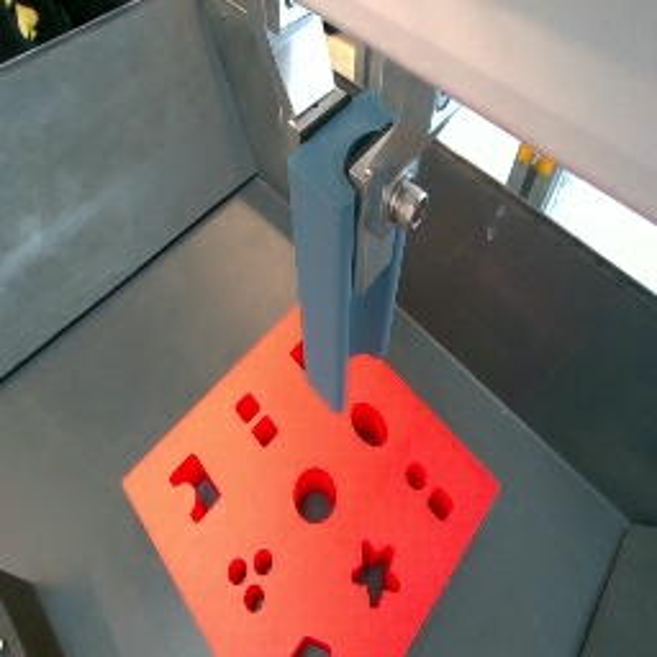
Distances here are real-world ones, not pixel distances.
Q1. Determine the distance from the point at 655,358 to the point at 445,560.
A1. Around 19.3 cm.

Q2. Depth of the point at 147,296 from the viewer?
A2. The camera is 48.0 cm from the point at 147,296.

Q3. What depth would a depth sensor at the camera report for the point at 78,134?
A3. It's 45.7 cm away.

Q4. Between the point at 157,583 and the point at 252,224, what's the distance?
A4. It's about 33.4 cm.

